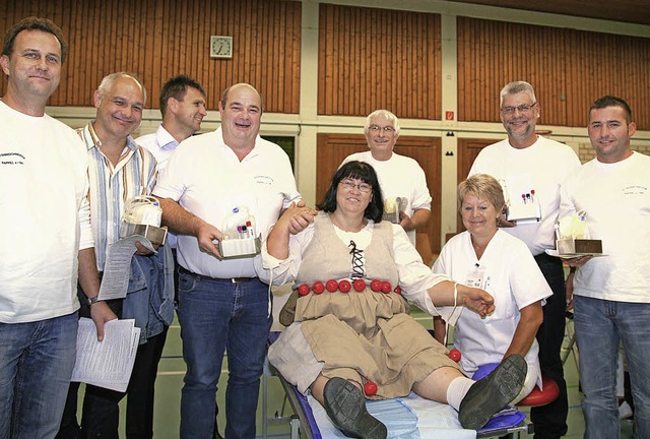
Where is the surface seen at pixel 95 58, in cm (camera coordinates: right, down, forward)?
(-419, -294, 838)

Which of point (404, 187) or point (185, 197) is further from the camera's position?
point (404, 187)

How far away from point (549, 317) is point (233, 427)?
210 centimetres

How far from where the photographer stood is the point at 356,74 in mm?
9062

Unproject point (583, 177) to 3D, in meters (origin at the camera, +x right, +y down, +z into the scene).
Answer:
(1.56, -0.25, 2.76)

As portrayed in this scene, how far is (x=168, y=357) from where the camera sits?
4727mm

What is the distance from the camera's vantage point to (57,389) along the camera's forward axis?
1864mm

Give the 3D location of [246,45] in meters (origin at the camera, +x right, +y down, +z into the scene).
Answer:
(-1.50, -3.32, 8.74)

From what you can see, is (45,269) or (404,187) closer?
(45,269)

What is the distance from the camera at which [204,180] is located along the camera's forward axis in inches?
98.2

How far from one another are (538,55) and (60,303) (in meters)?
10.4

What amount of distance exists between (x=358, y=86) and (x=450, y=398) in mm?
7904

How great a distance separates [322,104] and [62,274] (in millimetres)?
7668

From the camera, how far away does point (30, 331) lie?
1.77 meters

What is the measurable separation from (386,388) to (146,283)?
129cm

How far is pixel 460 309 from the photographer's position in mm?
2516

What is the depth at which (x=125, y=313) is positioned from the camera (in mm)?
2273

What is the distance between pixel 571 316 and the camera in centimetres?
369

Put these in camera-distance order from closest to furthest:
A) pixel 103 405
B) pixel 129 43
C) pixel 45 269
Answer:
pixel 45 269 < pixel 103 405 < pixel 129 43

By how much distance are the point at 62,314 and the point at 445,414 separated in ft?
5.22

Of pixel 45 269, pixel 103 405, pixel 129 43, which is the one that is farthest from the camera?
pixel 129 43

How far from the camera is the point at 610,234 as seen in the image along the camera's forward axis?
8.38ft

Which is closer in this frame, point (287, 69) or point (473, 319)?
point (473, 319)
